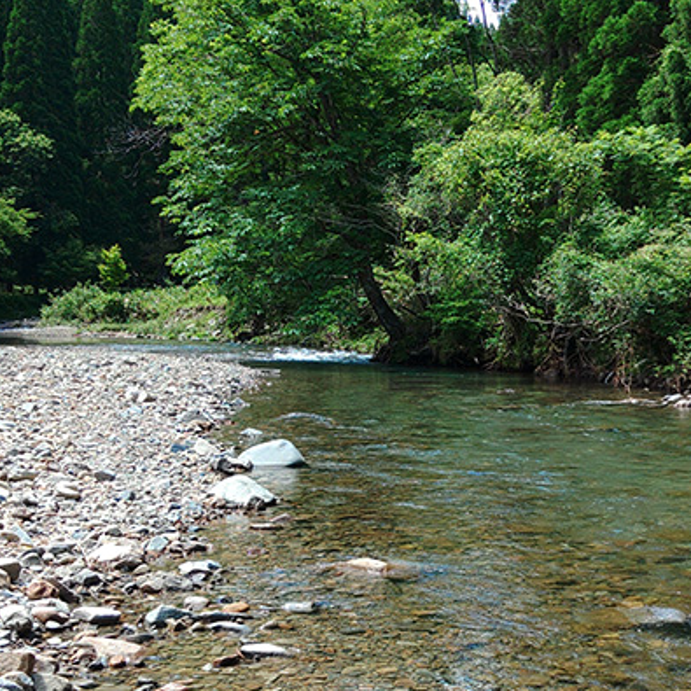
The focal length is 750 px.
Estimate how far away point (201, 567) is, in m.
3.508
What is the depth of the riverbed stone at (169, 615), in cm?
297.7
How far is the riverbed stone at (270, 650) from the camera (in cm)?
272.7
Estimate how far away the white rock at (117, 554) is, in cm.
356.2
